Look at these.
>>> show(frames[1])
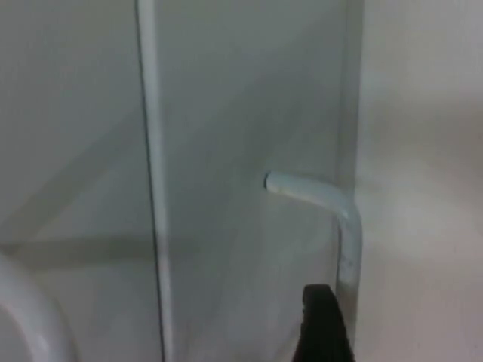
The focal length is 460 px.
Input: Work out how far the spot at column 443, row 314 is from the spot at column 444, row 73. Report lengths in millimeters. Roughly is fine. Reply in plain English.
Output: Somewhere around 82 mm.
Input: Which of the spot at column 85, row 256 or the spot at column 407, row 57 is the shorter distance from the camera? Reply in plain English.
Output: Closer: the spot at column 85, row 256
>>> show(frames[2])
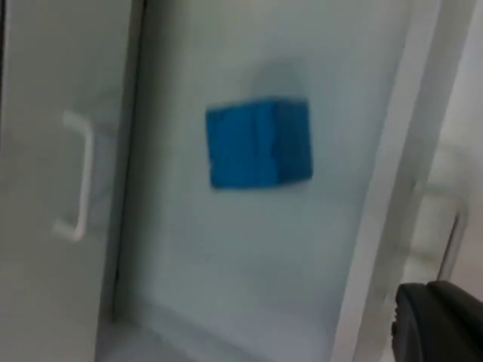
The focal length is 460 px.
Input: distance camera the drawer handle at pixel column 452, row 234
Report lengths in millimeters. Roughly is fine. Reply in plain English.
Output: I'd say 264 mm.
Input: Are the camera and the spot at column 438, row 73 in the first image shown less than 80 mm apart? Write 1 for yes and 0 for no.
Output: 0
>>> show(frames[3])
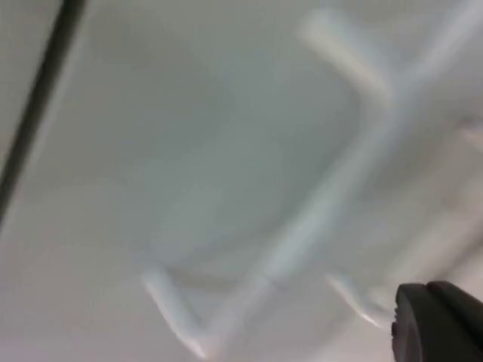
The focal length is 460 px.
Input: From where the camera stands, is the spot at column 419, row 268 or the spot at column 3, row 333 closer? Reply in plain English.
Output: I'd say the spot at column 3, row 333.
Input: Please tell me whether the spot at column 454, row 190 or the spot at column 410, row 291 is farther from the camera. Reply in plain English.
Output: Looks like the spot at column 454, row 190.
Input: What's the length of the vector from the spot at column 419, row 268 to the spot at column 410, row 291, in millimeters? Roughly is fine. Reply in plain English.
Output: It's about 90 mm.
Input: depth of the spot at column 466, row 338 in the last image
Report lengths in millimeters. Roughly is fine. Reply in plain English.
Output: Roughly 89 mm from the viewpoint.
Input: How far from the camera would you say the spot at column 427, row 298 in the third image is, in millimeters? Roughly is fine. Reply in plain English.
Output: I'd say 106 mm.
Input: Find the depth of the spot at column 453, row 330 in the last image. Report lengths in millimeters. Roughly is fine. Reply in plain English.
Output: About 92 mm.
